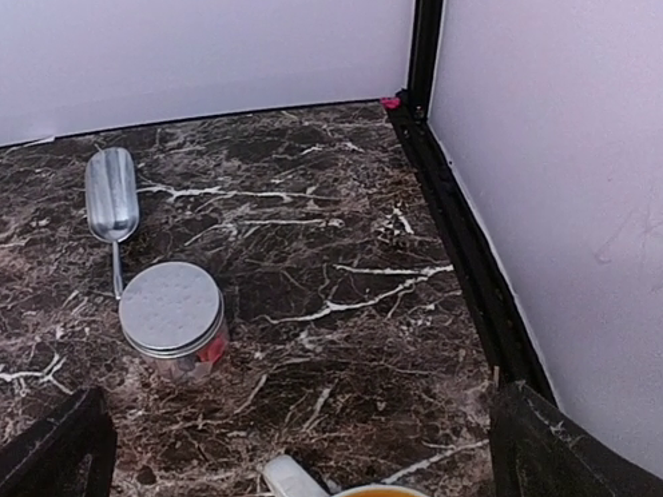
For the fingers to line up with the white mug, the hand should shift 0.4 centimetres left.
To bring the tool in line with the dull silvery lid, nudge it left.
The forward distance from the fingertips along the approach axis to the white mug is 5.4 centimetres.
Aiming the end effector at the white mug requires, in the camera image, a move down.
